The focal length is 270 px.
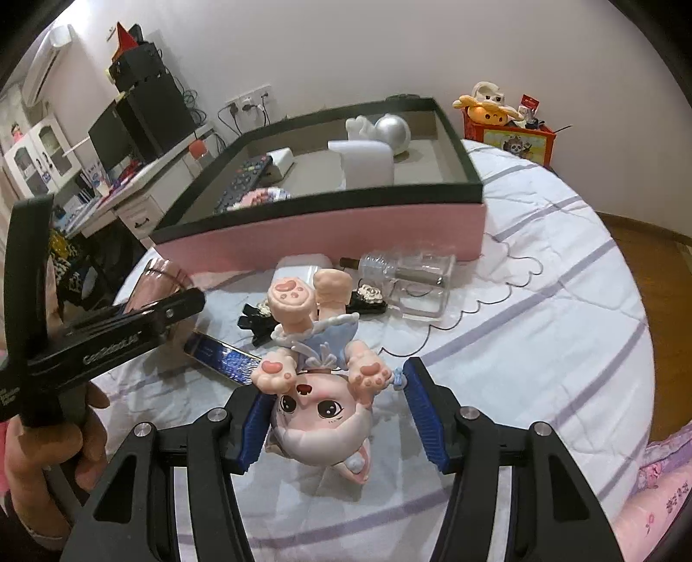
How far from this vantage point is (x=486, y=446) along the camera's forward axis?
5.8cm

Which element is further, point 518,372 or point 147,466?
point 518,372

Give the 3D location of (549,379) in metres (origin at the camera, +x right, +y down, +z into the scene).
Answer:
(0.111, 0.044, 0.105)

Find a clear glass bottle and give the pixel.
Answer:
[411, 277]

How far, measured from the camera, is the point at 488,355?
0.409 feet

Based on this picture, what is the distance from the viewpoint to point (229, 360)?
15.2 centimetres

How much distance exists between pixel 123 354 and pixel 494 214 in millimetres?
263

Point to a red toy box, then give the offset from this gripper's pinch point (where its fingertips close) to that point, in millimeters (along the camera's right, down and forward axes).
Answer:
(510, 130), offset (563, -587, 493)

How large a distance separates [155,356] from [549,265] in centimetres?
31.5

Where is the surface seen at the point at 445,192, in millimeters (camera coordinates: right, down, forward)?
(58, -57, 132)

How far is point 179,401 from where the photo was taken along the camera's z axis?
15.4 centimetres

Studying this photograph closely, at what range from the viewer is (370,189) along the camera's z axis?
14.2cm

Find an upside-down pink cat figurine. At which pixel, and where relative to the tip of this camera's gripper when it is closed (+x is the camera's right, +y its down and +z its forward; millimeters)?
[320,411], offset (-8, 3, -43)

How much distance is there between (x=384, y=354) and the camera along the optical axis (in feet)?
0.47

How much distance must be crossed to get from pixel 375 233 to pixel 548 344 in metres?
0.13

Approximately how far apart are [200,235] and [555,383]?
0.860ft

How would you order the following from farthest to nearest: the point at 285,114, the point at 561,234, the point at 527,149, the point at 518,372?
the point at 285,114 > the point at 527,149 > the point at 561,234 > the point at 518,372

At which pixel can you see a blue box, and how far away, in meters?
(223, 352), 0.156 meters

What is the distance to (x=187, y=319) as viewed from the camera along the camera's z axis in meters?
0.17

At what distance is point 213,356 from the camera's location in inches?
6.16

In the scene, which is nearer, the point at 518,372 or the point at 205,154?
the point at 518,372
